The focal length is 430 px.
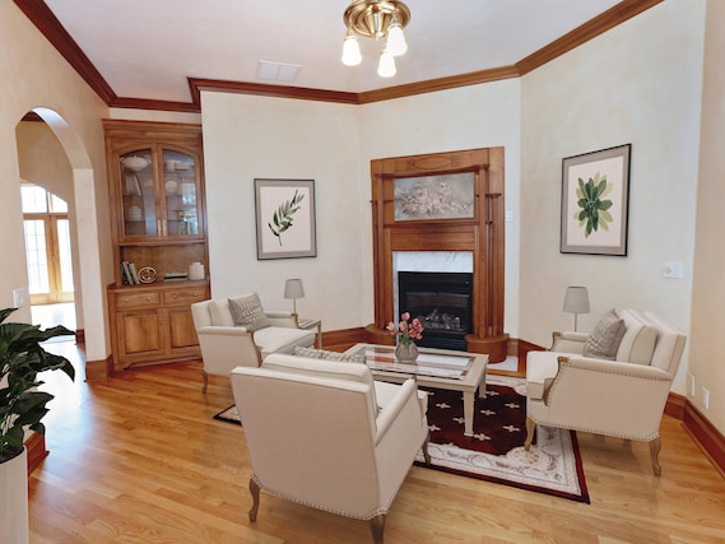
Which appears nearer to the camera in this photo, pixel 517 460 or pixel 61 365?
pixel 61 365

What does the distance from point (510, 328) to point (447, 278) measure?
938 mm

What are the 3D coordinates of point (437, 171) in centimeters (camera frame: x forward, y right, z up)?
(516, 90, 120)

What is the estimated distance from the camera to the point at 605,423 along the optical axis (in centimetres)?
268

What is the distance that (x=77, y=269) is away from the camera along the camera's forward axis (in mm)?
6341

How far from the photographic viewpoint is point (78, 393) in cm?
429

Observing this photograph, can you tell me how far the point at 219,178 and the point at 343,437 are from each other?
13.1 ft

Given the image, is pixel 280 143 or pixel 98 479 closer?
pixel 98 479

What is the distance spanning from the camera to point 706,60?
3.03 metres

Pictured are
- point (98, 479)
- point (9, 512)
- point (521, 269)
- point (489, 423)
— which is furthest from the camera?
point (521, 269)

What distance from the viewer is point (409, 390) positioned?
7.79 ft

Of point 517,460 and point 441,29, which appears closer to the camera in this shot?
point 517,460

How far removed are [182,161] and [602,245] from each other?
15.7 feet

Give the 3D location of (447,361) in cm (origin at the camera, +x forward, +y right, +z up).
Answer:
(368, 73, -76)

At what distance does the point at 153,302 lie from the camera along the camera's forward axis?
5.06 meters

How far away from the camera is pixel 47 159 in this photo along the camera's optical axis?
6.07 m

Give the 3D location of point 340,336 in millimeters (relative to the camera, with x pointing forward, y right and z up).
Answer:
(5762, -282, -861)

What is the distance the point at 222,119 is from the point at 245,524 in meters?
4.25

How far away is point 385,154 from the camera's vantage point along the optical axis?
18.1 ft

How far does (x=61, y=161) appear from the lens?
6.11 meters

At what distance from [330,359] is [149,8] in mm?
3121

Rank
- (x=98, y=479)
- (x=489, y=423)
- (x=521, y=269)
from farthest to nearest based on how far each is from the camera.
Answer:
(x=521, y=269) > (x=489, y=423) > (x=98, y=479)

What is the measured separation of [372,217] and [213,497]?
12.5 ft
